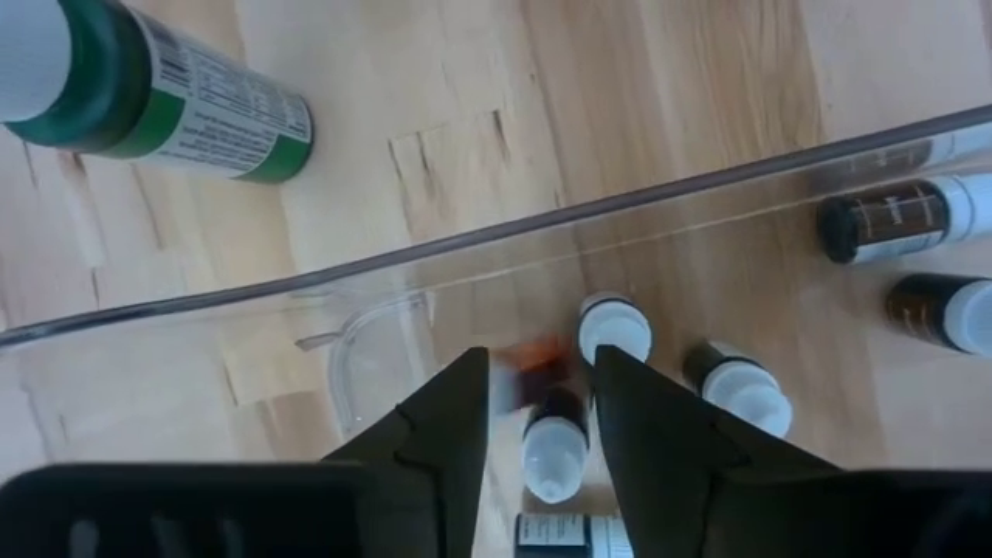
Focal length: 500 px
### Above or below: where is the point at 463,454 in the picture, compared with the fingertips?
Below

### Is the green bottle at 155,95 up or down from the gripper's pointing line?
Up

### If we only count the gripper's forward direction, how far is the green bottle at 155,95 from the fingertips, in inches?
0.8 inches

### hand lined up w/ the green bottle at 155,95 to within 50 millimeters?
No

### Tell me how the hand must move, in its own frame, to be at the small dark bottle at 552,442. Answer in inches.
Right 0.1 inches; down 1.1 inches; forward 0.4 inches

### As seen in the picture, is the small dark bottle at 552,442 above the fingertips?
No

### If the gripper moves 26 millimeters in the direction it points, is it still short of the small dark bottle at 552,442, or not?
No

